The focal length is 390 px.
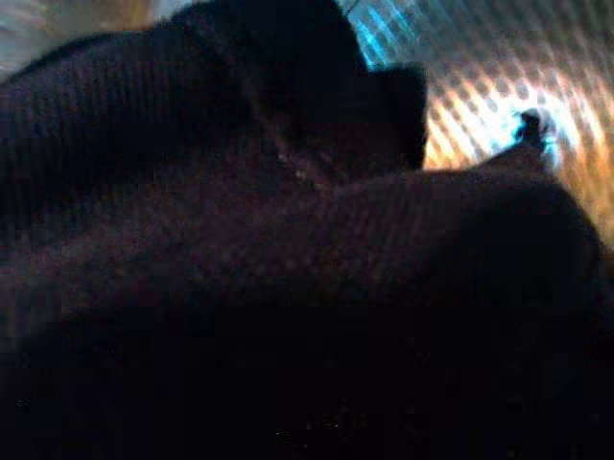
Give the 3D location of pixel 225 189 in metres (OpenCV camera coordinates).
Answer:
(-0.013, -0.006, 0.064)

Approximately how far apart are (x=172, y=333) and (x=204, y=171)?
26 millimetres

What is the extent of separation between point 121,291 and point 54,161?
0.85 inches

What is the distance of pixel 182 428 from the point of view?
0.06 meters

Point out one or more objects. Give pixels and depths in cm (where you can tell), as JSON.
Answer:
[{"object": "dark ribbed garment", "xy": [288, 287]}, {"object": "perforated drum wall", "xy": [507, 78], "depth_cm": 27.7}]

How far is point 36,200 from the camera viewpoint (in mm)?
58

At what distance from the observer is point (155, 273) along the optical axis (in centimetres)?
6.1

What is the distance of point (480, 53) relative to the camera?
0.28 metres

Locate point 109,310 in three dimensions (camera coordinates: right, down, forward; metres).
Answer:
(-0.030, 0.013, 0.059)

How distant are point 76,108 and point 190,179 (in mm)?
19

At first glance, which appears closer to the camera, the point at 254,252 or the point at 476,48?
the point at 254,252

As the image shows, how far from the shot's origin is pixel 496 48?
27.3 centimetres

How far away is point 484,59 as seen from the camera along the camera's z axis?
0.914 feet

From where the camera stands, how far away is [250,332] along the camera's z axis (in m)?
0.06

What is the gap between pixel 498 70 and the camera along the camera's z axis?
0.912ft

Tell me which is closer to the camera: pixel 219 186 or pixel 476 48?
pixel 219 186

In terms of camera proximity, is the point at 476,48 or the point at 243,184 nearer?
the point at 243,184
